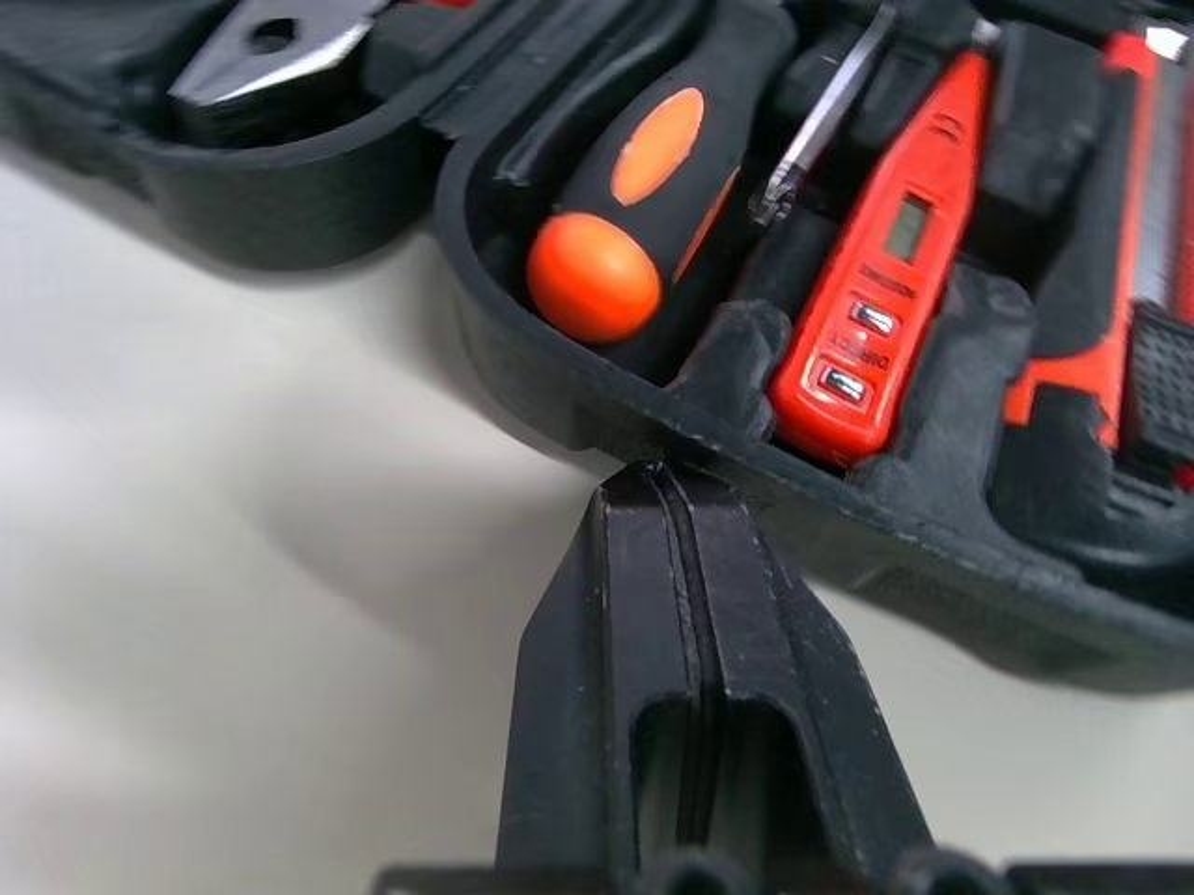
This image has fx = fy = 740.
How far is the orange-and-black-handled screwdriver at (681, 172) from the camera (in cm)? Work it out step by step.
Physical size ≈ 2.1 cm
Opposite edges: (608, 128), (724, 199)
Apparent size = √((724 − 608)² + (199 − 128)²) = 136 px
Depth = focal length × physical size ÷ apparent size = 740 × 2.1 ÷ 136 = 11.4 cm
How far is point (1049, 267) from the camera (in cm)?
11.6
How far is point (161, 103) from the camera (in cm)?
10.6
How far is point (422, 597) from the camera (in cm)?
9.8
